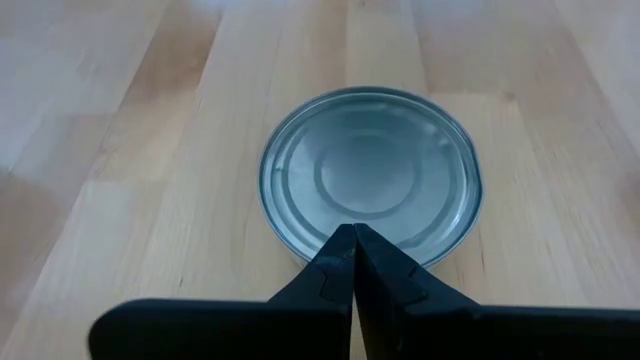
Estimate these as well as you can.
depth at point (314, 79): 182 mm
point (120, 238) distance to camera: 144 mm
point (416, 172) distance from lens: 120 mm
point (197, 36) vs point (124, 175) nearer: point (124, 175)
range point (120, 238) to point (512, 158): 180 mm
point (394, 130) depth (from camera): 127 mm
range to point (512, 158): 146 mm
